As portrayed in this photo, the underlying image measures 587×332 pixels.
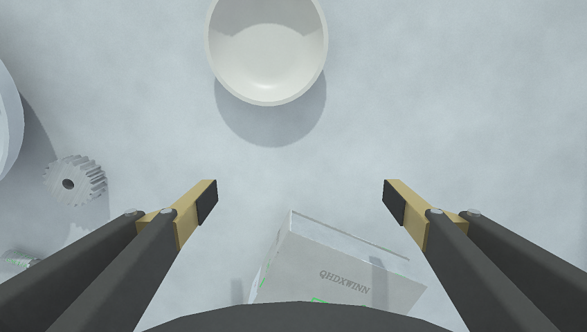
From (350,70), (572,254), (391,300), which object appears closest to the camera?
(350,70)

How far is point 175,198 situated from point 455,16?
0.249 metres

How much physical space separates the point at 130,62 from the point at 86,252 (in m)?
0.152

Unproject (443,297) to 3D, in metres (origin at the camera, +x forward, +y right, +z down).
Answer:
(0.248, 0.143, 0.126)

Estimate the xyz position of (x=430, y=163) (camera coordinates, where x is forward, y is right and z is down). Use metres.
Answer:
(0.207, 0.109, -0.002)

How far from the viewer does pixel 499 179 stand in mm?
211

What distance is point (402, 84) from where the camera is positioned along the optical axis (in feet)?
0.621

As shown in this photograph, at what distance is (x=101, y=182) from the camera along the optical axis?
0.684ft

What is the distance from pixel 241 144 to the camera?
0.671 feet

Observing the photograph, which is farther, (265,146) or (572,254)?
(572,254)

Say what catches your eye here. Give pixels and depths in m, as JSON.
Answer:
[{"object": "battery", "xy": [19, 259], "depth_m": 0.231}, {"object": "gear", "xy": [81, 177], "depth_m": 0.198}, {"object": "book", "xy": [333, 270], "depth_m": 0.199}, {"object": "bowl", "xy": [266, 48], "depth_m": 0.179}]

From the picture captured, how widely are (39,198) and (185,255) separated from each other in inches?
5.15

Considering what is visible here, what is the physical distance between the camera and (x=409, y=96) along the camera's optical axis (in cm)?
19.2

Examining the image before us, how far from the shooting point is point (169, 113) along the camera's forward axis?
0.198 m

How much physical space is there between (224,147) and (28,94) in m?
0.149

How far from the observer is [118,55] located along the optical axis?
0.610 feet

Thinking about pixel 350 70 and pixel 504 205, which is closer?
pixel 350 70

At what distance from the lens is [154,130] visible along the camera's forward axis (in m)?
0.202
